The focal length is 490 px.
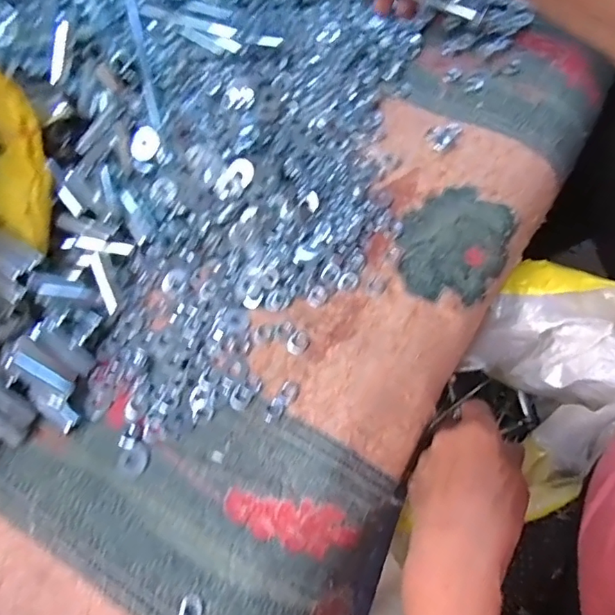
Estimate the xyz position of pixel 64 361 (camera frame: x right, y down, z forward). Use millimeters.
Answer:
(-160, 36, 329)

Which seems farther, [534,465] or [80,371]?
[534,465]

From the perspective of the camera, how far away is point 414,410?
1.068 feet

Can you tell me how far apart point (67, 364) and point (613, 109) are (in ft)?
1.72

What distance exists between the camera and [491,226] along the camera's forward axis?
35.1 centimetres

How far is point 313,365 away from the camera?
331 mm

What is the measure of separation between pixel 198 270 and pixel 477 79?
276mm

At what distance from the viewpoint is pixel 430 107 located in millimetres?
404

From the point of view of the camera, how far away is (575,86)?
1.309 ft

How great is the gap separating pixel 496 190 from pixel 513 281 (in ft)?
0.30

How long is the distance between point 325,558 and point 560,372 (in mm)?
267

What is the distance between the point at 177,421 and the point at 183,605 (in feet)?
0.34

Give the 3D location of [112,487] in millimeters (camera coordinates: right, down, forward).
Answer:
(-121, 112, 309)

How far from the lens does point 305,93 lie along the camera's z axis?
398mm

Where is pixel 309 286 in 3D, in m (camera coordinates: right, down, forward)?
(0.002, -0.015, 0.353)

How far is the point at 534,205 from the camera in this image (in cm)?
36.6

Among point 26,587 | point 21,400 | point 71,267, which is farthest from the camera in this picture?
point 71,267

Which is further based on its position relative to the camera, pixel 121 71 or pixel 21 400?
pixel 121 71

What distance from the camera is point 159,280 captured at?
1.193 feet

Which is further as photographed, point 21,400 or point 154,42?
point 154,42

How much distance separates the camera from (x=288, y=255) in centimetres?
35.7

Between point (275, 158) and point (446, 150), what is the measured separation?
0.443 ft

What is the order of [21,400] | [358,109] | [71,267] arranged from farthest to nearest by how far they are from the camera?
[358,109] → [71,267] → [21,400]
